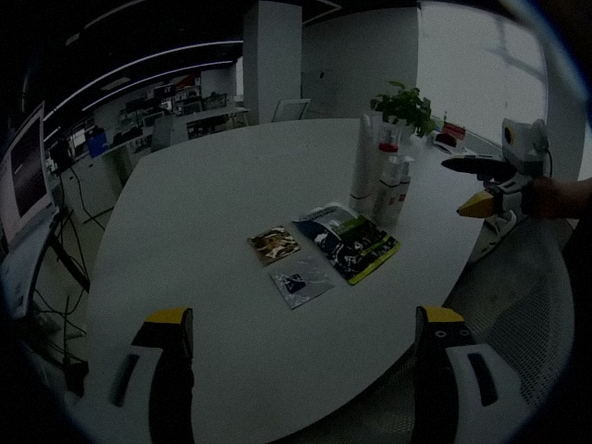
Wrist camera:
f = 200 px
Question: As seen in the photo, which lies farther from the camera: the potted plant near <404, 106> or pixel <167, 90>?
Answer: pixel <167, 90>

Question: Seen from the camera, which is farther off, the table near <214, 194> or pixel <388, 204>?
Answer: the table near <214, 194>

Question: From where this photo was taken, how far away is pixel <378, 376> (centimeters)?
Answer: about 14.2 centimeters

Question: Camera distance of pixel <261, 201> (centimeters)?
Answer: about 39.2 centimeters

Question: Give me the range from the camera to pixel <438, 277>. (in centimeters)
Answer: about 23.7 centimeters

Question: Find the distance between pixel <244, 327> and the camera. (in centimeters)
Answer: about 19.1 centimeters

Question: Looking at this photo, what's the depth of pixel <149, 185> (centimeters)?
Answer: about 47.2 centimeters

